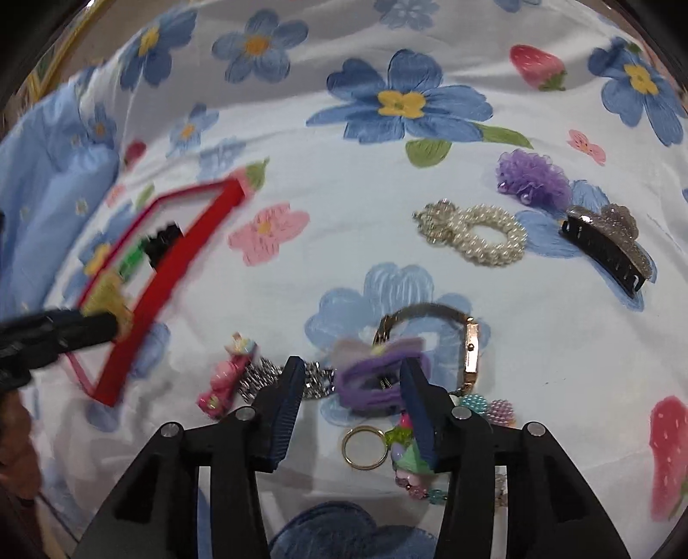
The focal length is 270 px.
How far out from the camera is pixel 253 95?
1.225ft

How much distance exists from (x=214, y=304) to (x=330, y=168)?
188mm

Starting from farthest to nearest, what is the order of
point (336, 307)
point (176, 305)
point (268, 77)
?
point (268, 77), point (176, 305), point (336, 307)

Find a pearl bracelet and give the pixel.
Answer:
[473,237]

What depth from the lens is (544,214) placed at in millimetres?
186

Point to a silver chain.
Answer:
(272,376)

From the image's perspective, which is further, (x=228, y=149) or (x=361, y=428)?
(x=228, y=149)

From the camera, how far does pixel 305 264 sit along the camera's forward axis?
0.20 meters

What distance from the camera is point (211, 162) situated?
380mm

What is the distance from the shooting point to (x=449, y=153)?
249 mm

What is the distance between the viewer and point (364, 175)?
25.0cm

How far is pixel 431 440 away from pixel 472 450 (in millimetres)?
15

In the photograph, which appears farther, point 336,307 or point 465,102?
point 465,102

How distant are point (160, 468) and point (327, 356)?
4.48 inches

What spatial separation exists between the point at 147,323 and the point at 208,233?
117mm

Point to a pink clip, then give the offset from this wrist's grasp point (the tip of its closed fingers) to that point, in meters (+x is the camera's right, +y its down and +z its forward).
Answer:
(226, 376), offset (-0.077, 0.014, 0.016)

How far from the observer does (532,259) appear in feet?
0.52

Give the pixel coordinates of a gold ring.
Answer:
[366,447]

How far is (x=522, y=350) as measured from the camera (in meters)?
0.13

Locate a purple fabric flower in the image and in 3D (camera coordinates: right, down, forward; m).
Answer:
[533, 176], at (0.169, -0.108, 0.181)

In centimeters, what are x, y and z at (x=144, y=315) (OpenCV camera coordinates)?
(-19.0, 1.9, 19.0)

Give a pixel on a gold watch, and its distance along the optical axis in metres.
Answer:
(467,344), 0.128 metres

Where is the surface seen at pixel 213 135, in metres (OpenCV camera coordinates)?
(-0.263, -0.308, 0.393)
